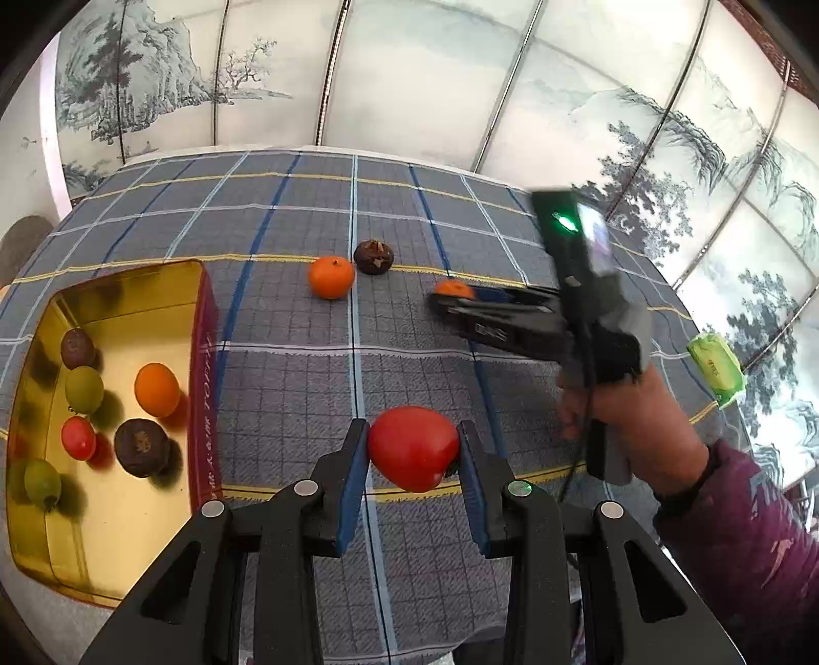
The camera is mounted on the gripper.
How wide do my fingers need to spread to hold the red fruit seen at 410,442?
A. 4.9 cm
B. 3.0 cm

B

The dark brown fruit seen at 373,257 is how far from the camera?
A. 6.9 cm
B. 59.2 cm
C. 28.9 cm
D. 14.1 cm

C

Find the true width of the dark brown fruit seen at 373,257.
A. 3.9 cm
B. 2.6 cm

A

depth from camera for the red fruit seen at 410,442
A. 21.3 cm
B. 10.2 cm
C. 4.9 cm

B

